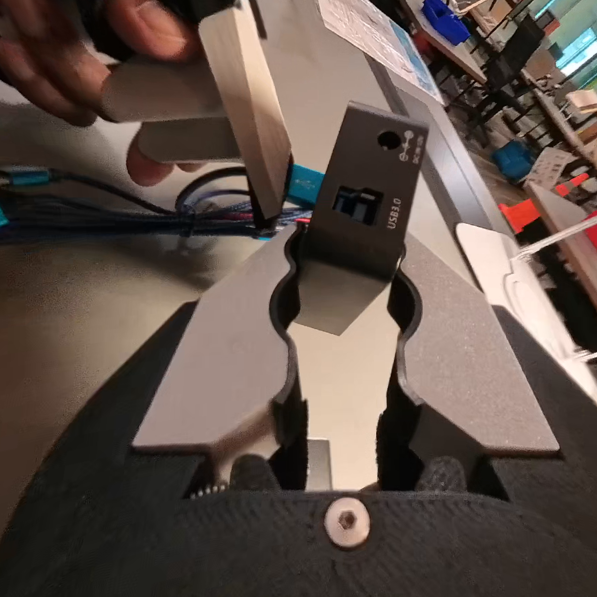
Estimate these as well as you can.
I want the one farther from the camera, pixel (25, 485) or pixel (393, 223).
pixel (25, 485)
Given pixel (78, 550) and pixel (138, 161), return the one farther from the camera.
pixel (138, 161)
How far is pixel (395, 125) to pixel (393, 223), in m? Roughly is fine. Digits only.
0.03
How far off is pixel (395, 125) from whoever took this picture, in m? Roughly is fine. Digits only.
0.10
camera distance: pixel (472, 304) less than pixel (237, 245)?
yes
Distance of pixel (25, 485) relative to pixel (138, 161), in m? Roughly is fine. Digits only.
0.12
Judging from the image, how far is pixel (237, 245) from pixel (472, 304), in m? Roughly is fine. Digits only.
0.17
